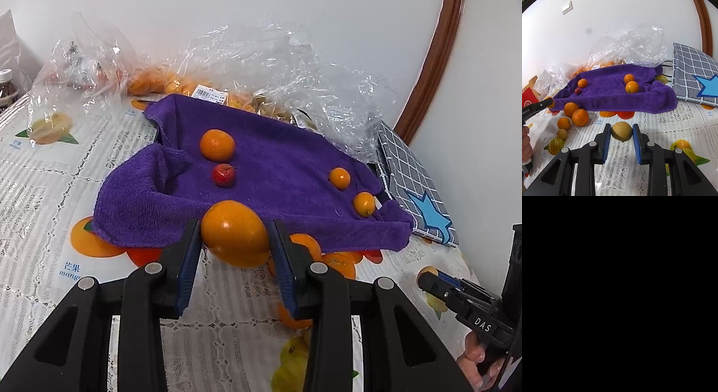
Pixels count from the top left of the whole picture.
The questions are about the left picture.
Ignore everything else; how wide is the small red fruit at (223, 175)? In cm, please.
It's about 2.4 centimeters across.

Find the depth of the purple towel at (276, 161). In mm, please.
Around 318 millimeters.

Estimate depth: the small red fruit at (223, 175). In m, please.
Approximately 0.227 meters.

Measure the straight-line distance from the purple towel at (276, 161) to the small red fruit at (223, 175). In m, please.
My estimate is 0.115 meters.

